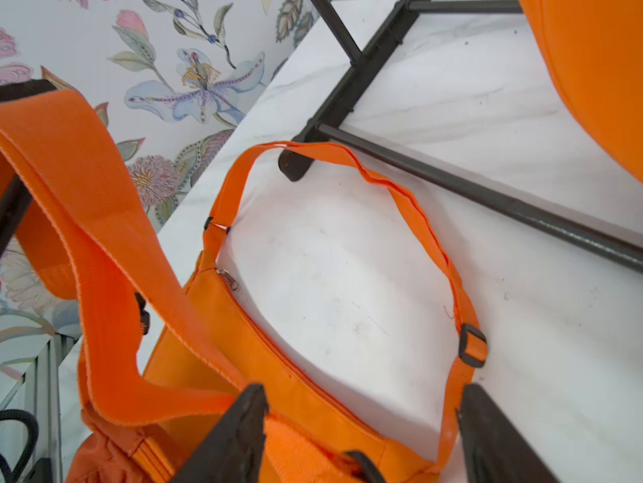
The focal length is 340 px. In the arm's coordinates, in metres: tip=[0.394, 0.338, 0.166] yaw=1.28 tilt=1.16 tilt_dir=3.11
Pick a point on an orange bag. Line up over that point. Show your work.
Orange bag: at (86, 224)
Spot straight below the gripper: (488, 445)
Offset right in the picture: about -0.103 m
Offset up in the picture: about 0.061 m
Picture right, in the arm's axes = (cos(yaw), sin(yaw)) = (cos(1.28), sin(1.28)) = (0.287, 0.958)
Picture up, in the arm's axes = (-sin(yaw), cos(yaw)) = (-0.958, 0.287)
Move = offset right * picture right + offset up * picture up = -0.103 * (0.287, 0.958) + 0.061 * (-0.958, 0.287) = (-0.088, -0.081) m
New position = tip + move = (0.394, 0.338) + (-0.088, -0.081) = (0.306, 0.257) m
Length of the move = sqrt((-0.088)^2 + (-0.081)^2) = 0.120 m
Lined up to begin with (within 0.02 m)? 0.120 >= 0.02, so no
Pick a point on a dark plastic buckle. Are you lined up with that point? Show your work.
Dark plastic buckle: at (469, 328)
Spot straight below the gripper: (488, 445)
Offset right in the picture: about 0.003 m
Offset up in the picture: about 0.056 m
Picture right, in the arm's axes = (cos(yaw), sin(yaw)) = (cos(1.28), sin(1.28)) = (0.287, 0.958)
Picture up, in the arm's axes = (-sin(yaw), cos(yaw)) = (-0.958, 0.287)
Move = offset right * picture right + offset up * picture up = 0.003 * (0.287, 0.958) + 0.056 * (-0.958, 0.287) = (-0.053, 0.019) m
New position = tip + move = (0.394, 0.338) + (-0.053, 0.019) = (0.341, 0.357) m
Length of the move = sqrt((-0.053)^2 + 0.019^2) = 0.056 m
Lined up (within 0.02 m)? 0.056 >= 0.02, so no
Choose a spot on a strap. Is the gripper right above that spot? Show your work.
Strap: at (332, 153)
Spot straight below the gripper: (488, 445)
Offset right in the picture: about -0.103 m
Offset up in the picture: about 0.239 m
Picture right, in the arm's axes = (cos(yaw), sin(yaw)) = (cos(1.28), sin(1.28)) = (0.287, 0.958)
Picture up, in the arm's axes = (-sin(yaw), cos(yaw)) = (-0.958, 0.287)
Move = offset right * picture right + offset up * picture up = -0.103 * (0.287, 0.958) + 0.239 * (-0.958, 0.287) = (-0.259, -0.030) m
New position = tip + move = (0.394, 0.338) + (-0.259, -0.030) = (0.135, 0.308) m
Length of the move = sqrt((-0.259)^2 + (-0.030)^2) = 0.261 m
Lined up (within 0.02 m)? 0.261 >= 0.02, so no
